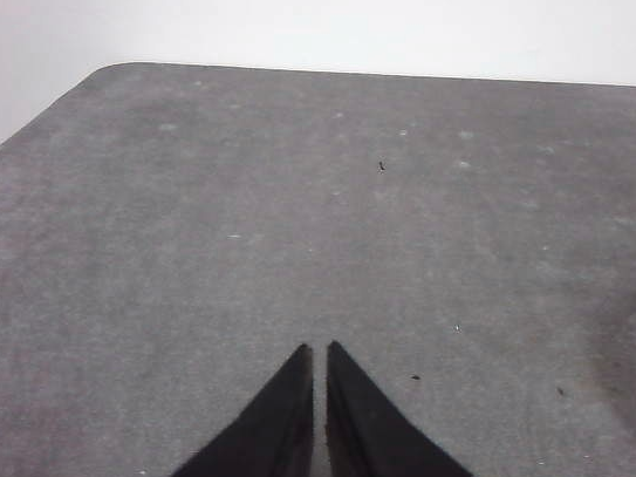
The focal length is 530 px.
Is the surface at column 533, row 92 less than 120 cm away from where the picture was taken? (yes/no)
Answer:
Yes.
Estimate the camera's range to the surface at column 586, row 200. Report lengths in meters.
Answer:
0.437 m.
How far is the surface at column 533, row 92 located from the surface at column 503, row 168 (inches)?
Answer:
9.5 in.
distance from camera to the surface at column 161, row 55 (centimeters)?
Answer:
69.5 cm.
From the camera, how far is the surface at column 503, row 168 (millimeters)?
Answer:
482 mm.
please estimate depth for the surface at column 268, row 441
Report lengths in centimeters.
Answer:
8.2 cm.
